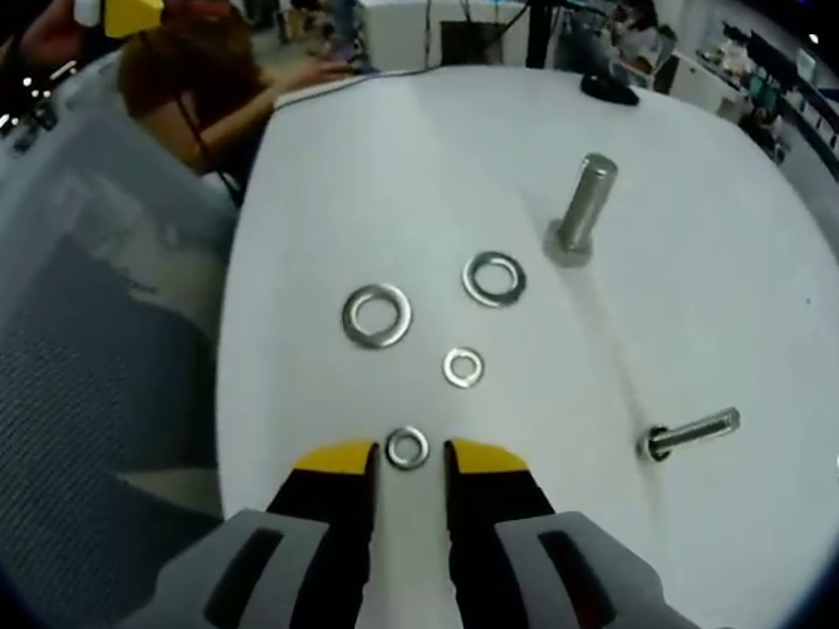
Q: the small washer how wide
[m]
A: Approx. 0.019 meters
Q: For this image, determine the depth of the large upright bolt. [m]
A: Approx. 0.140 meters
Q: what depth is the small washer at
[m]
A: Approx. 0.145 meters
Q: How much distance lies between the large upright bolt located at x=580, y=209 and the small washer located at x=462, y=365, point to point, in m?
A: Approx. 0.101 meters
